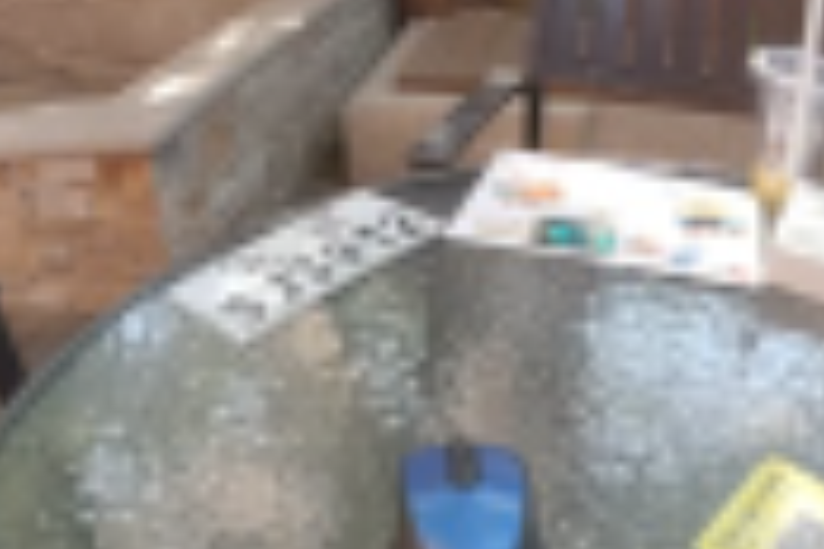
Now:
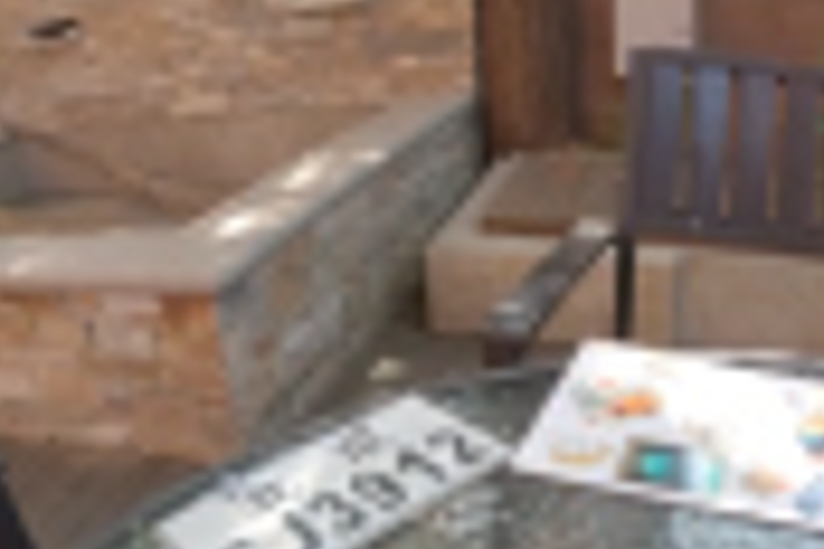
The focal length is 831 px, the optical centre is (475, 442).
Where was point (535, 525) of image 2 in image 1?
[466, 276]
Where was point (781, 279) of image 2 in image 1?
[685, 131]
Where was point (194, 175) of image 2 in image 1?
[112, 51]
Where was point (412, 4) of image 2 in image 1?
out of view
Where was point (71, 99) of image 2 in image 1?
out of view
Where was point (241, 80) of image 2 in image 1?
out of view
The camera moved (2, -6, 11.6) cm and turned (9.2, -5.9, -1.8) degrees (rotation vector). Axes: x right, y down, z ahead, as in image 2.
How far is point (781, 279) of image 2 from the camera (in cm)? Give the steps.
In image 1: (685, 131)
Lens distortion: too large to triangulate
Depth ≈ 201.3 cm
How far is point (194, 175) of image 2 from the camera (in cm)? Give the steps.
In image 1: (112, 51)
Lens distortion: too large to triangulate
Depth ≈ 343.1 cm
